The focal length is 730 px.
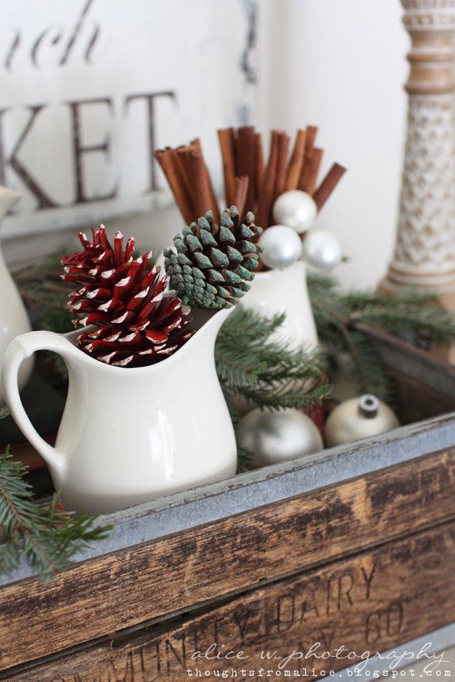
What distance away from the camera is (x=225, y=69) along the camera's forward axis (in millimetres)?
783

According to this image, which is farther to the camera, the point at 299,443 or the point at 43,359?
the point at 43,359

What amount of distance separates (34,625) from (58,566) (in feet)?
0.14

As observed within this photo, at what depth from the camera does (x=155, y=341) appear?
385 millimetres

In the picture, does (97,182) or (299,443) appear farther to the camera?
(97,182)

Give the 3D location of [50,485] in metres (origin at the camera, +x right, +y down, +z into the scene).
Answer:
(-0.12, 0.10, 0.48)

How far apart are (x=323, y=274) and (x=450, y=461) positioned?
38 cm

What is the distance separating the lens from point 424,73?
2.28 feet

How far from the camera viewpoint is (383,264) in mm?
987

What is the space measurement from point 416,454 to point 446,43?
0.43 m

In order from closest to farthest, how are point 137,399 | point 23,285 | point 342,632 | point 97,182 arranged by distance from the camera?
1. point 137,399
2. point 342,632
3. point 23,285
4. point 97,182

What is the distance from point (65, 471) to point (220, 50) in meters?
0.54

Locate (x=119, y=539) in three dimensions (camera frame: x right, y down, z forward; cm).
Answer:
(-6, 10, 38)

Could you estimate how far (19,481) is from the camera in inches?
15.1

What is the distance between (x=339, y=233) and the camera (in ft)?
3.14

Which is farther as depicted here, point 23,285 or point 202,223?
point 23,285

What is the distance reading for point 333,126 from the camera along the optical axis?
0.91 m

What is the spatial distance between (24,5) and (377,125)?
45 centimetres

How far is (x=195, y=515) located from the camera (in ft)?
1.29

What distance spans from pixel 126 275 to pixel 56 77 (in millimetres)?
395

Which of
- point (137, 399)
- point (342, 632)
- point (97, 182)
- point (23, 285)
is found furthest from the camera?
point (97, 182)

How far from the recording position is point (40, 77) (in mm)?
688

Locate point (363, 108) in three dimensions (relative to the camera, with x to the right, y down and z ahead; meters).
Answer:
(0.17, -0.29, 0.90)
